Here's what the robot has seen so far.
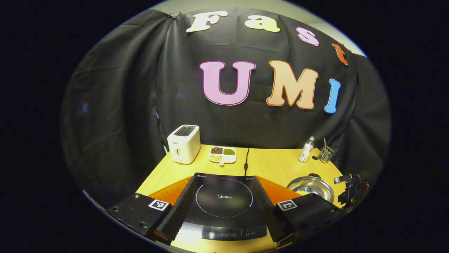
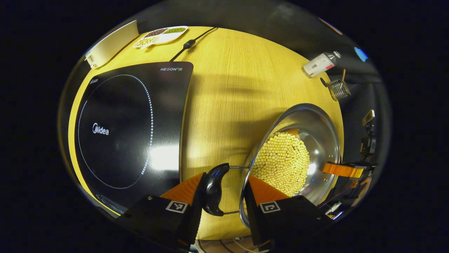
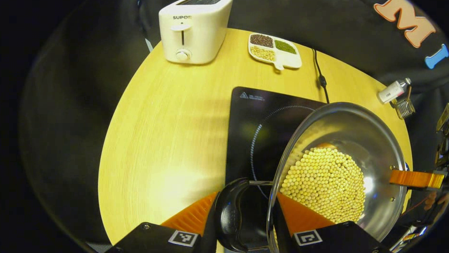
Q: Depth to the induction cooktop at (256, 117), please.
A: 239 mm
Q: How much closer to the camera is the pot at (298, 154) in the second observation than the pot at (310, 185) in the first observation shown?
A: 108 mm
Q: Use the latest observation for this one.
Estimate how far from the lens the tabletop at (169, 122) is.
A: 263 mm
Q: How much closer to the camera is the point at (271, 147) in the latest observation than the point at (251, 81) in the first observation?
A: 323 mm
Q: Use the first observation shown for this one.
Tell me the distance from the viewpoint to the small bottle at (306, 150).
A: 513 mm
